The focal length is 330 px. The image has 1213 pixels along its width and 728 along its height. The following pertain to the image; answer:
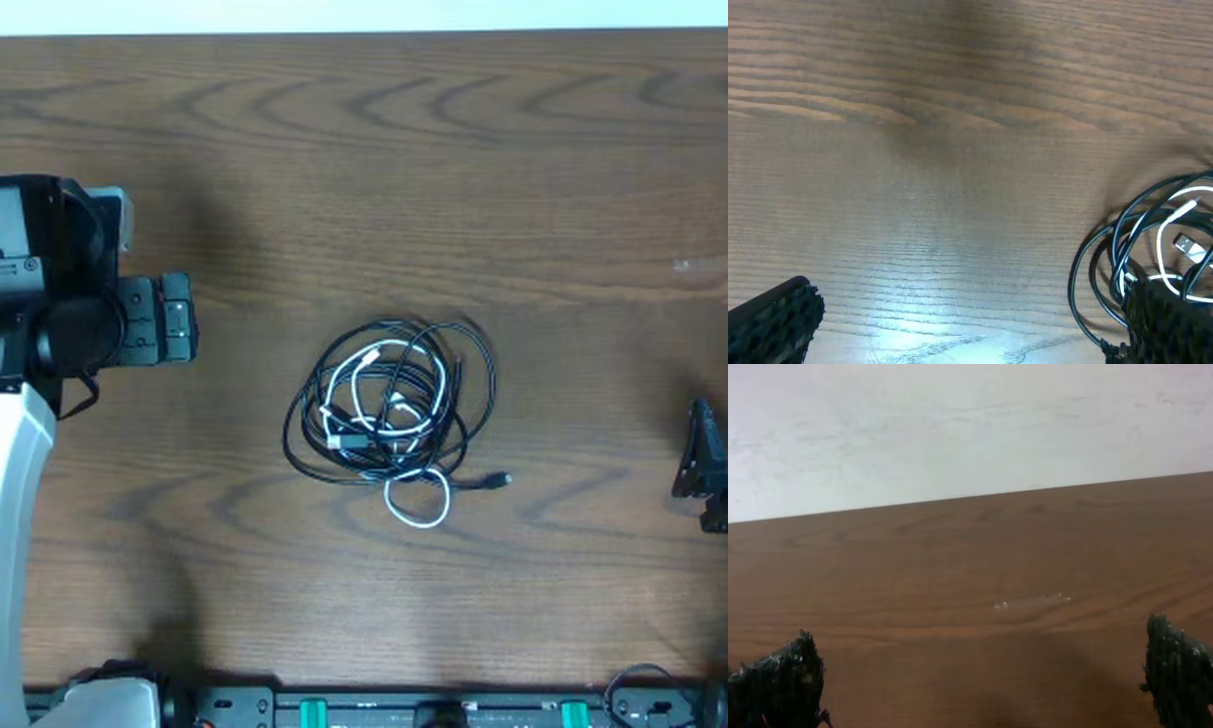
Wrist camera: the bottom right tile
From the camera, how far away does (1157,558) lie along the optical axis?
38.8cm

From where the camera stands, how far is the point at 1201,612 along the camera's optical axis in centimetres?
30.9

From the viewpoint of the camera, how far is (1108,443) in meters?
0.565

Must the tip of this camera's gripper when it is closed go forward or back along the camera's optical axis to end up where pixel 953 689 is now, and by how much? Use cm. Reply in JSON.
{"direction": "forward", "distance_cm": 17.9}

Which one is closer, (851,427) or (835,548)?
(835,548)

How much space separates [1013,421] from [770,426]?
1.335 feet

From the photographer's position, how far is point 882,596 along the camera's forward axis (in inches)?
15.44

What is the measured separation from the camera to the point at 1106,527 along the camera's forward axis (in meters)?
0.464

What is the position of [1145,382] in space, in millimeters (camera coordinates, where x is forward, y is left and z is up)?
(516, -281, 261)

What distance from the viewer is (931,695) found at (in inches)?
10.72

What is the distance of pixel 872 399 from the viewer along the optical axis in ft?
1.731

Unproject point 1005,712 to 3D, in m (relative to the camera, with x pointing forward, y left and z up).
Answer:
(0.251, -0.027, -0.128)

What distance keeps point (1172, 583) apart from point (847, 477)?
1.737 feet

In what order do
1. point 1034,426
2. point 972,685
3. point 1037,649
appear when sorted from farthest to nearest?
point 1034,426 → point 1037,649 → point 972,685

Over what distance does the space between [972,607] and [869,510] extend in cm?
34.9

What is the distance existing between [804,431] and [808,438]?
0.041 feet

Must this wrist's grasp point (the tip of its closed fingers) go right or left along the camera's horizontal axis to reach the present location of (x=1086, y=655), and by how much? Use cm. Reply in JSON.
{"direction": "right", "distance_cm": 10.1}

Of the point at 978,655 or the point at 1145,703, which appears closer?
the point at 1145,703

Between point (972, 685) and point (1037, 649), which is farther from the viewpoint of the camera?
point (1037, 649)

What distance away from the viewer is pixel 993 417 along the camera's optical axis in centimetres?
54.3

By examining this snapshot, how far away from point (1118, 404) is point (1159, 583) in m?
0.331

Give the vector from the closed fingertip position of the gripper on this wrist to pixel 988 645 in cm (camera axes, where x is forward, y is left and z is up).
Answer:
(21.4, -1.7, -5.9)

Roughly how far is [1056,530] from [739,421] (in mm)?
547

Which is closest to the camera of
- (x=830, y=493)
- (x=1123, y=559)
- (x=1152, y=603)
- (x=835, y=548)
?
(x=1152, y=603)

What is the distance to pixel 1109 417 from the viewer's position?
54.2cm

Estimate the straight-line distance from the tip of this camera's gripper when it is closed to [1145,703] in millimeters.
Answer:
214

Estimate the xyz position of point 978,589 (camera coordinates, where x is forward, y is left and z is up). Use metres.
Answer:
(0.381, -0.010, -0.051)
